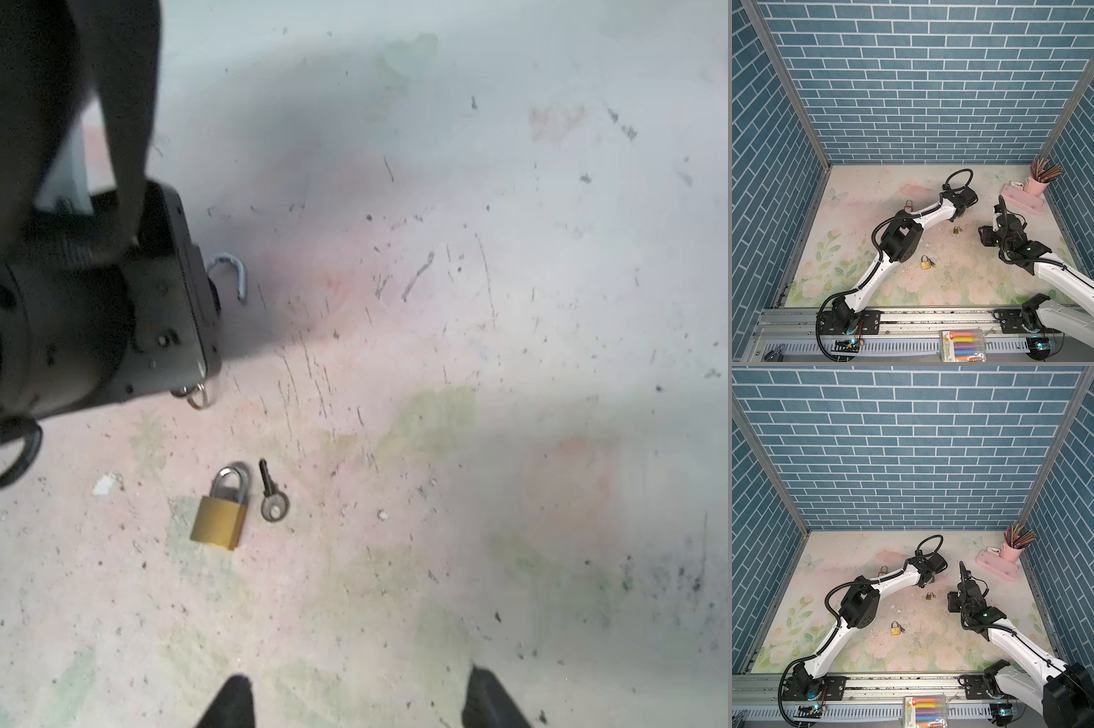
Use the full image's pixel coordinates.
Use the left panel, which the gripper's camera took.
Query: how far sideways is the small brass padlock at (219, 516) from the tool tip
Result: 2.3 in to the left
Query: Relative to the hand, does the small silver key at (270, 501) fall on the left or right?
Result: left
Query: I want to know how far the small brass padlock at (219, 516) is from the camera.
Result: 8.7 in
